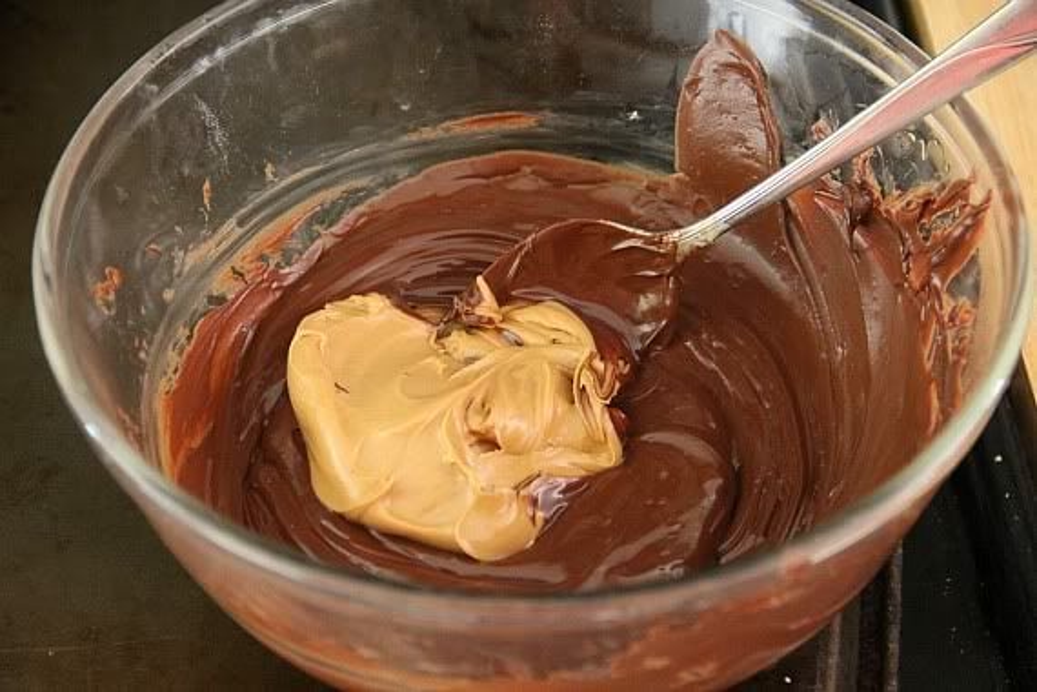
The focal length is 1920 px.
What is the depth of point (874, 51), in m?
0.418
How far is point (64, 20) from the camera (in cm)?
53.7
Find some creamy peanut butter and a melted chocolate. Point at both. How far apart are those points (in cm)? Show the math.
Creamy peanut butter: pixel (448, 417), depth ≈ 39.8 cm
Melted chocolate: pixel (695, 405), depth ≈ 41.8 cm
Difference across the image ≈ 5.3 cm
Depth difference = 41.8 - 39.8 = 2.0 cm
Distance = sqrt(difference across the image^2 + depth difference^2) = sqrt(5.3^2 + 2.0^2) = 5.7 cm
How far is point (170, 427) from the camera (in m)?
0.407
